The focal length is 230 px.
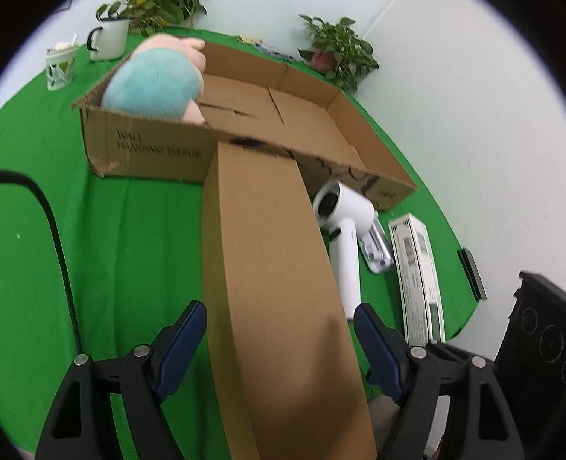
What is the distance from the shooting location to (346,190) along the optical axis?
0.819 ft

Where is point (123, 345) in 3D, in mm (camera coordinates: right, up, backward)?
(-107, -76, -115)

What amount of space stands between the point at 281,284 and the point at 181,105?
0.188 m

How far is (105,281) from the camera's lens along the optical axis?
0.431 ft

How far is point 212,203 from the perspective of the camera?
174 mm

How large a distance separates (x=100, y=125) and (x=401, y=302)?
0.369 meters

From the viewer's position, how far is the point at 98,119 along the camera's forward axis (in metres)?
0.125

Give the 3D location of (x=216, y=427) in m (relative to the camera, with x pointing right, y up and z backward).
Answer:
(-0.045, -0.133, -0.110)

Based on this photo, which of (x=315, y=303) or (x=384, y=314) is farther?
(x=384, y=314)

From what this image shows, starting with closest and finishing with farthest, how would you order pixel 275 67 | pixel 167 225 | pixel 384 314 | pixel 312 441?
1. pixel 312 441
2. pixel 167 225
3. pixel 384 314
4. pixel 275 67

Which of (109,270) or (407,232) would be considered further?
(407,232)

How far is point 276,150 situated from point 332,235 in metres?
0.110

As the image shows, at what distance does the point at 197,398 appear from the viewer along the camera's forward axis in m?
0.120

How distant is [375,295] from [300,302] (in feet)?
0.546

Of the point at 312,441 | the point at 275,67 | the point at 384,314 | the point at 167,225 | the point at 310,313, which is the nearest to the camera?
the point at 312,441

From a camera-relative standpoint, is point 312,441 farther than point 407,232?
No

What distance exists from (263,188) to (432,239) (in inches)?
18.17

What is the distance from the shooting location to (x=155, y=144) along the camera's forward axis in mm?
168

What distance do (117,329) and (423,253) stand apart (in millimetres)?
339

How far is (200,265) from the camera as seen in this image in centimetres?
18.0

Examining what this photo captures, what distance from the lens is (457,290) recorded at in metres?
0.397

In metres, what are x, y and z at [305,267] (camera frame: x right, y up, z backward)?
(0.015, -0.025, -0.154)

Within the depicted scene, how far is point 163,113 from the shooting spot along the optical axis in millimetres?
175
